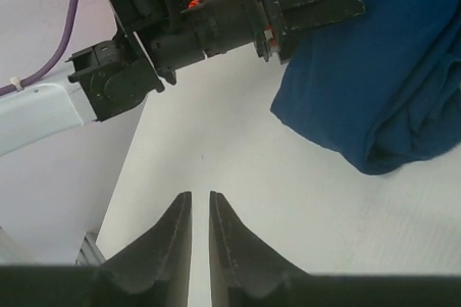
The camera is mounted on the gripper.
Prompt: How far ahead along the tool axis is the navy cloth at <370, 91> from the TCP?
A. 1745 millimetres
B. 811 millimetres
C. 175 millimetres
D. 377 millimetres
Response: C

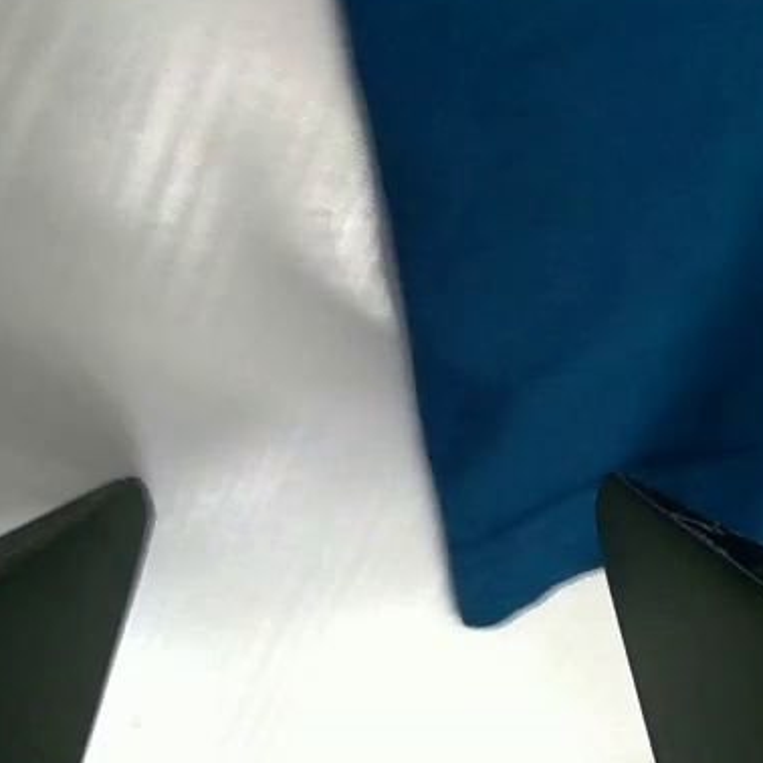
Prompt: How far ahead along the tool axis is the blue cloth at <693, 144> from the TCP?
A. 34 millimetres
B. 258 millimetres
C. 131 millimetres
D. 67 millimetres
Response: D

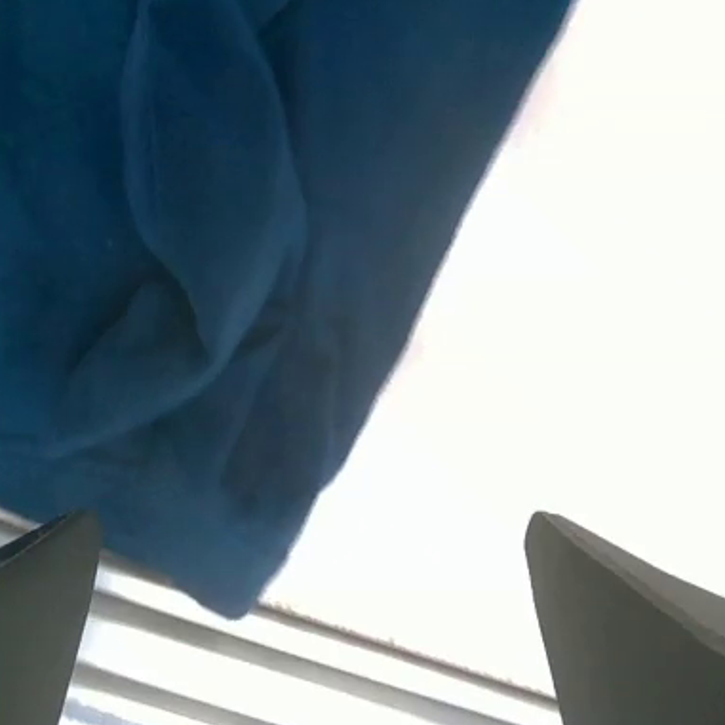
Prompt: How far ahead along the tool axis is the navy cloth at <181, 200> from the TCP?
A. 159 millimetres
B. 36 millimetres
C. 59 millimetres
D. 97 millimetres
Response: D

